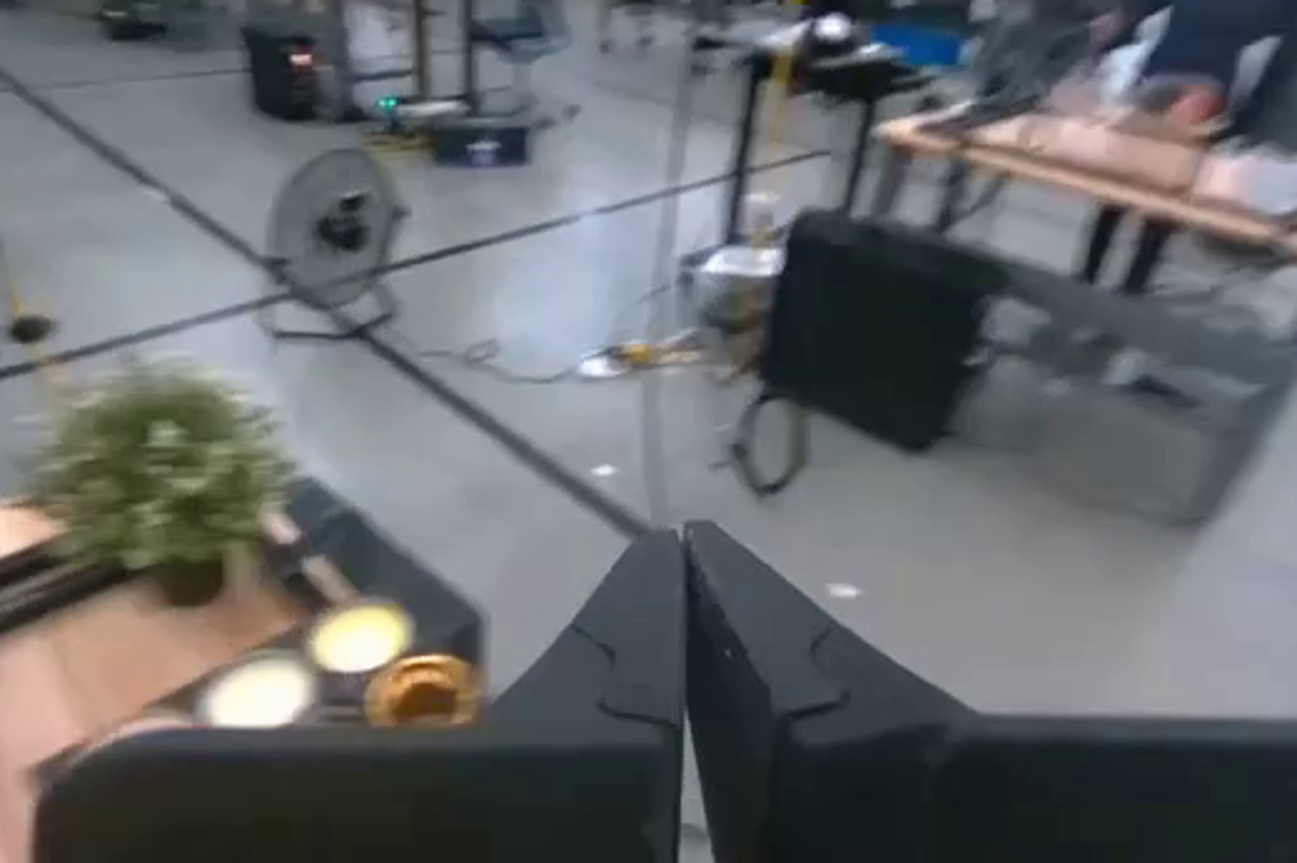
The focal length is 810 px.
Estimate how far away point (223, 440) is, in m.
0.617
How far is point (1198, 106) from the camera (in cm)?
220.0
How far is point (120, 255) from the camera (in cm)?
316.8
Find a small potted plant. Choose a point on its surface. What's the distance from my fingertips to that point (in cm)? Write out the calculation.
Where the fingertips would meet: pixel (682, 556), depth ≈ 10.9 cm
Small potted plant: pixel (158, 475), depth ≈ 58.9 cm
Ahead = object depth − fingertip depth = 58.9 − 10.9 = 48.0 cm
Right of the fingertips ≈ -33.7 cm
Down from the fingertips ≈ 2.3 cm
Distance = √(ahead² + right² + down²) = √(48.0² + (-33.7)² + 2.3²) = 58.7 cm
